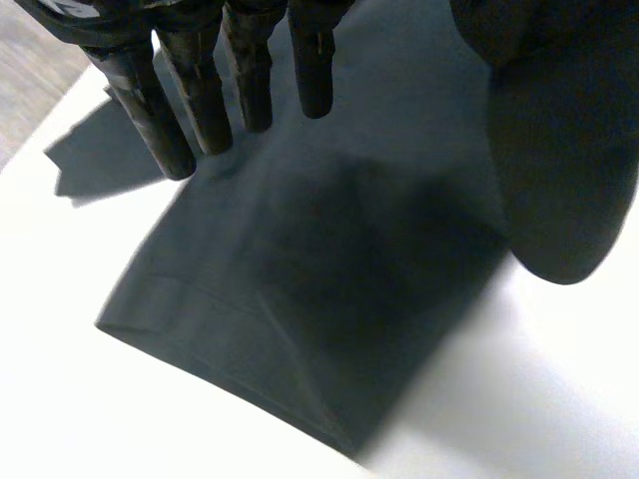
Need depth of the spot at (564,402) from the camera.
The estimated depth of the spot at (564,402) from the camera is 172 millimeters.

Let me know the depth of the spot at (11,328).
The camera is separated from the spot at (11,328) by 337 millimeters.

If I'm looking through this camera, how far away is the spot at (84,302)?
In this image, the depth of the spot at (84,302) is roughly 312 millimeters.

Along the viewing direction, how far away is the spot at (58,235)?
From the lens, the spot at (58,235) is about 387 millimeters away.

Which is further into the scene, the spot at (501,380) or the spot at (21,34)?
Of the spot at (501,380) and the spot at (21,34), the more distant from the viewpoint is the spot at (21,34).

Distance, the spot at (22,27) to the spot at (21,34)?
The actual distance between the spot at (22,27) and the spot at (21,34) is close to 11 millimeters.

